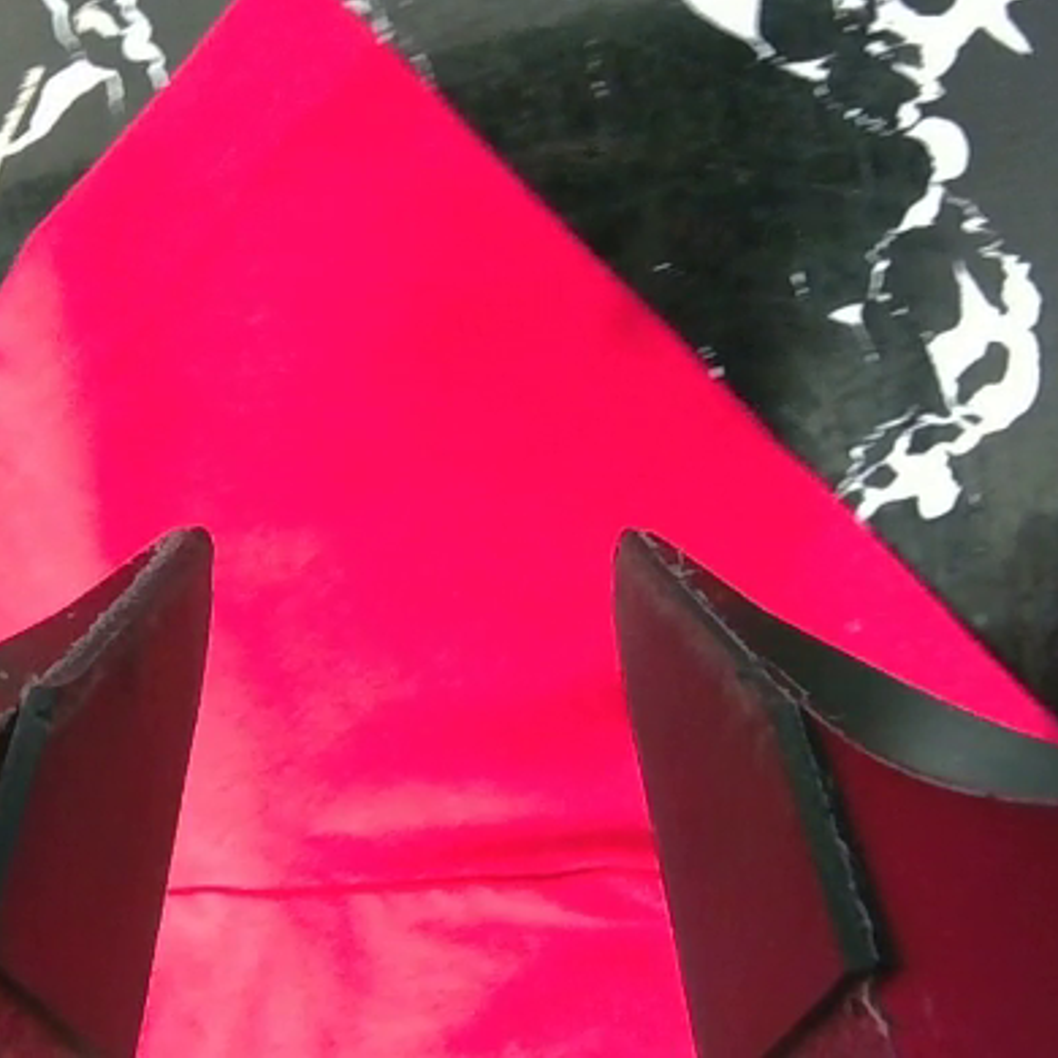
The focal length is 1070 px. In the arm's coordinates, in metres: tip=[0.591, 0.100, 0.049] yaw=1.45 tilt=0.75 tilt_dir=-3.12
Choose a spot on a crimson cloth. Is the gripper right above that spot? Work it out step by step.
Crimson cloth: pixel (297, 332)
Going straight down, the gripper lands at: (434, 509)
Gap right in the image ~ -0.023 m
Gap up in the image ~ 0.029 m
Image right, in the arm's axes = (cos(yaw), sin(yaw)) = (cos(1.45), sin(1.45)) = (0.121, 0.993)
Image up, in the arm's axes = (-sin(yaw), cos(yaw)) = (-0.993, 0.121)
Move = gap right * image right + gap up * image up = -0.023 * (0.121, 0.993) + 0.029 * (-0.993, 0.121) = (-0.032, -0.019) m
Target = tip + move = (0.591, 0.100) + (-0.032, -0.019) = (0.559, 0.081) m
Distance to move = sqrt((-0.032)**2 + (-0.019)**2) = 0.037 m
Lined up (within 0.02 m)? 0.037 >= 0.02, so no
